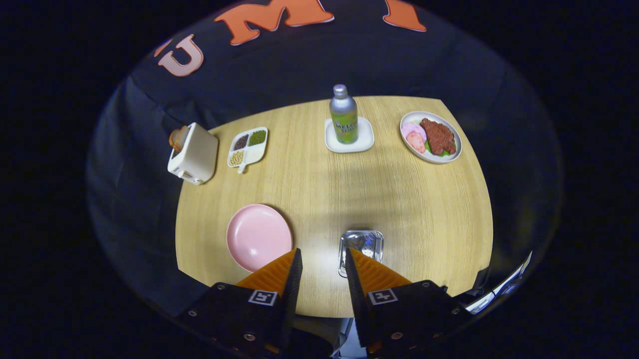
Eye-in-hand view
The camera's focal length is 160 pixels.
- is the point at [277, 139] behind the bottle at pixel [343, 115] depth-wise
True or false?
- true
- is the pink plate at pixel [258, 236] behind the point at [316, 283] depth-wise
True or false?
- true
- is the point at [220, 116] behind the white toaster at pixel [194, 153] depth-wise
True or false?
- true
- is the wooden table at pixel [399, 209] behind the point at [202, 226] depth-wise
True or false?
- false
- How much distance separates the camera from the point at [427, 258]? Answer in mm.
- 293 mm
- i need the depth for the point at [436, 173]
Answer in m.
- 0.365 m
